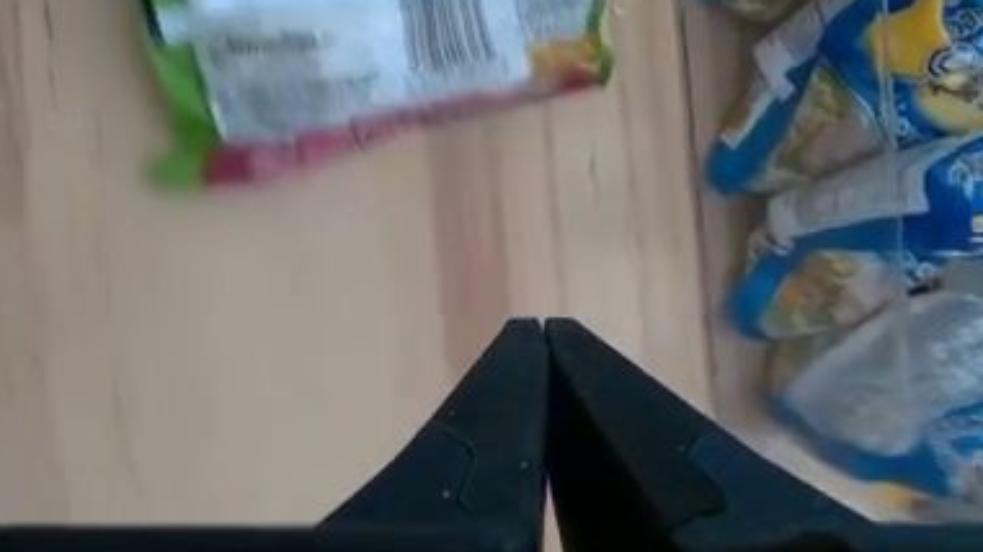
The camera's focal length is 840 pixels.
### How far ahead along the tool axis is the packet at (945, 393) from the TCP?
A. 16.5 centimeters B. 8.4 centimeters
A

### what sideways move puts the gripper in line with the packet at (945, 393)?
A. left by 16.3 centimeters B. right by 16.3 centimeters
B

